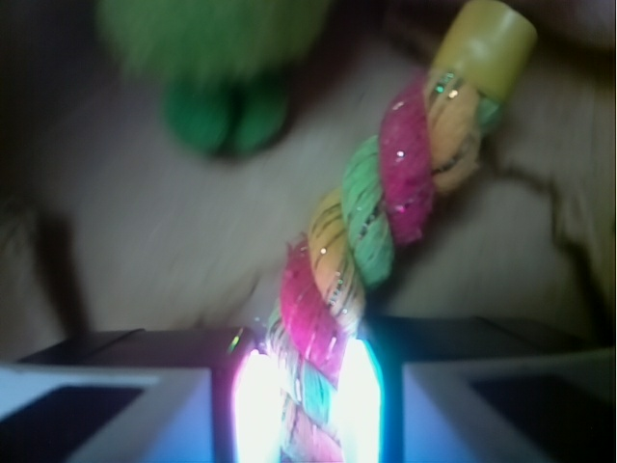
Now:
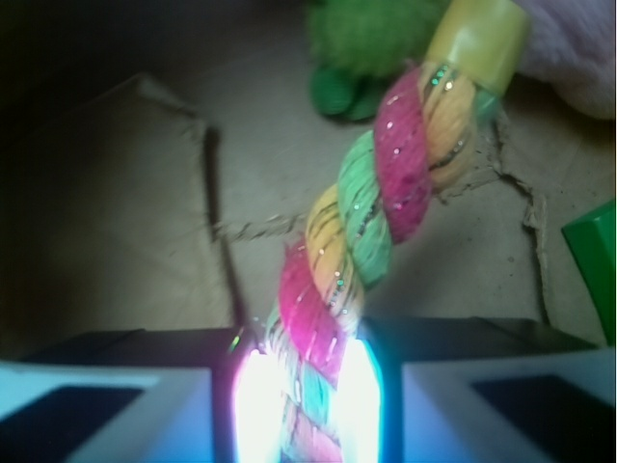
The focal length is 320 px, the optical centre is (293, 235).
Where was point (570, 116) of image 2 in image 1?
[571, 71]
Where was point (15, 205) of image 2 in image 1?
out of view
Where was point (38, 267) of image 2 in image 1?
out of view
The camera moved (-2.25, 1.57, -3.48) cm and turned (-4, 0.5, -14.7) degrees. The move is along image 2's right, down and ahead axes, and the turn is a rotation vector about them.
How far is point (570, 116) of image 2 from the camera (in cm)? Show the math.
In image 1: (571, 71)
Lens distortion: too large to triangulate
Estimated depth ≈ 9.7 cm
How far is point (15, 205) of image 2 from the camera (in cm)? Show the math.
In image 1: out of view, so can't triangulate
Estimated depth ≈ 11.9 cm
